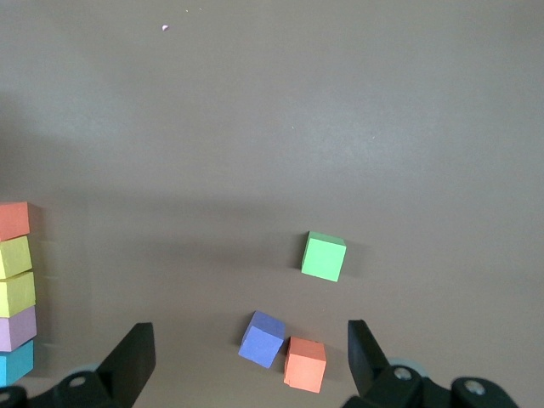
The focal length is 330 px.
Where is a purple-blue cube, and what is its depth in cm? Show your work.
Position in the image: (262, 339)
Opposite edges: (253, 361), (273, 317)
Size in pixels = √((273 - 253)² + (361 - 317)²) = 48 px
True size ≈ 8.1 cm
Depth = focal length × true size / size in pixels = 330 × 8.1 / 48 = 55.7 cm
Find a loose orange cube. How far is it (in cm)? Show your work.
Position in the image: (305, 365)
Opposite edges: (285, 360), (324, 369)
Size in pixels = √((324 - 285)² + (369 - 360)²) = 40 px
True size ≈ 6.7 cm
Depth = focal length × true size / size in pixels = 330 × 6.7 / 40 = 55.3 cm
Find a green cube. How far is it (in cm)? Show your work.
Position in the image: (323, 256)
Opposite edges: (318, 277), (328, 236)
Size in pixels = √((328 - 318)² + (277 - 236)²) = 42 px
True size ≈ 6.9 cm
Depth = focal length × true size / size in pixels = 330 × 6.9 / 42 = 54.2 cm
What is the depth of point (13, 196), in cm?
59.4
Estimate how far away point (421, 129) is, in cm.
54.6
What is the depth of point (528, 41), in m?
0.521
